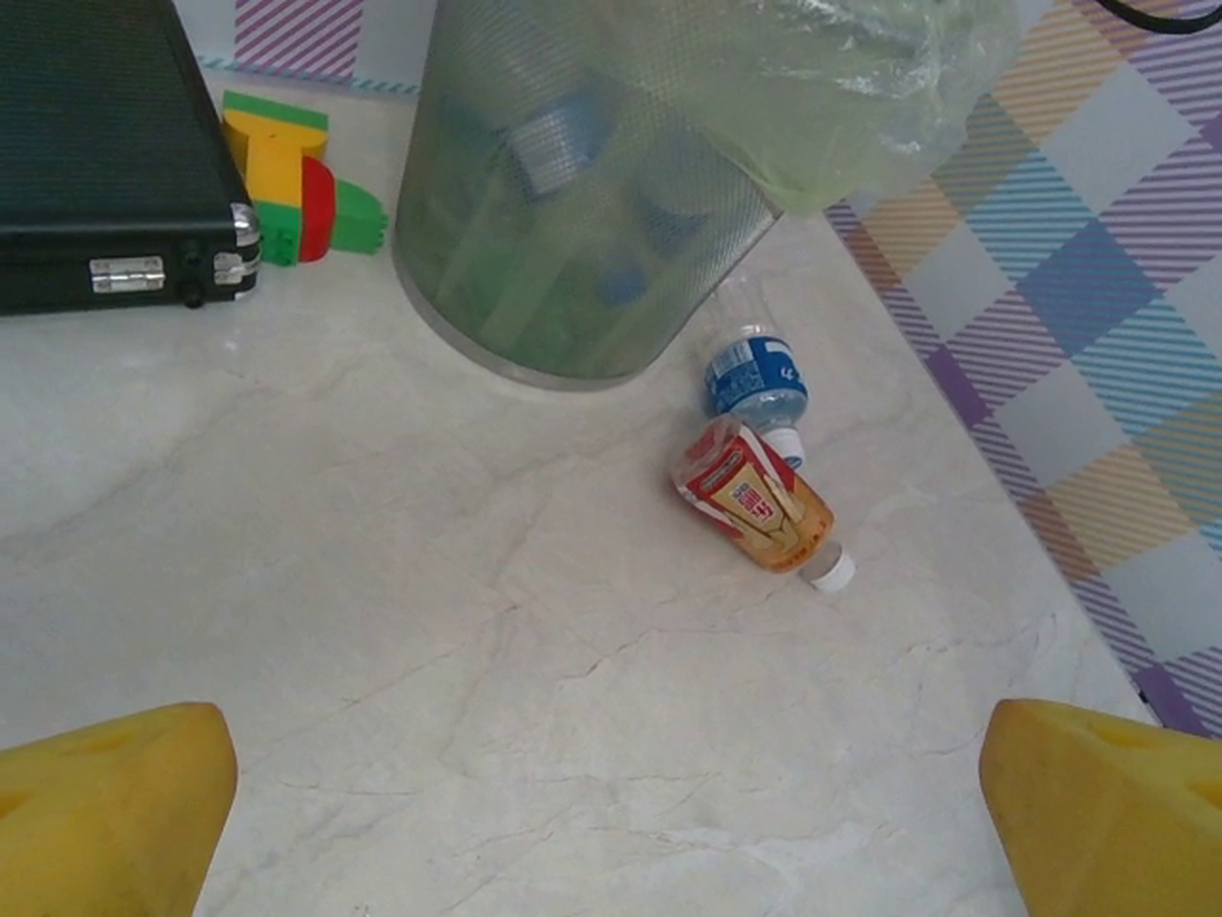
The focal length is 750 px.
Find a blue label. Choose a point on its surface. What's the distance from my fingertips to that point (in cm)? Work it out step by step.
Where the fingertips would meet: at (606, 744), depth ≈ 9.3 cm
Blue label: at (757, 363), depth ≈ 51.2 cm
Ahead = object depth - fingertip depth = 51.2 - 9.3 = 41.9 cm
Right of the fingertips ≈ 10.6 cm
Down from the fingertips ≈ -10.1 cm
Total distance = sqrt(ahead^2 + right^2 + down^2) = sqrt(41.9^2 + 10.6^2 + (-10.1)^2) = 44.4 cm
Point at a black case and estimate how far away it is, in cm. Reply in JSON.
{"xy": [125, 205], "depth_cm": 36.2}
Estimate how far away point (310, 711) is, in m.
0.340
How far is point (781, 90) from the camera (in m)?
0.299
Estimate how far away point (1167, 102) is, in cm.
59.5
